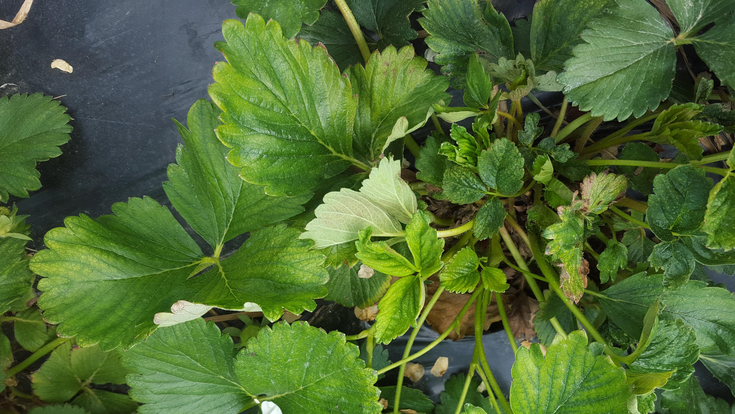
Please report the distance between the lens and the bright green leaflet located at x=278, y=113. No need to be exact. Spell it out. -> two hundred forty-two millimetres
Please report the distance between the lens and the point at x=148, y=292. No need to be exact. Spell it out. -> two hundred fifty-nine millimetres
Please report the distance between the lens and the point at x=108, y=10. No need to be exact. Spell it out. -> three hundred twenty-two millimetres
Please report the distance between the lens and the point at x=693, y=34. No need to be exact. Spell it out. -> two hundred forty-two millimetres
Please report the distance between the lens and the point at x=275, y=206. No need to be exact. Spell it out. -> two hundred sixty-five millimetres
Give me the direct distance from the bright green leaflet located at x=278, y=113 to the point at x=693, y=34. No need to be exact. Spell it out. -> one hundred seventy-two millimetres
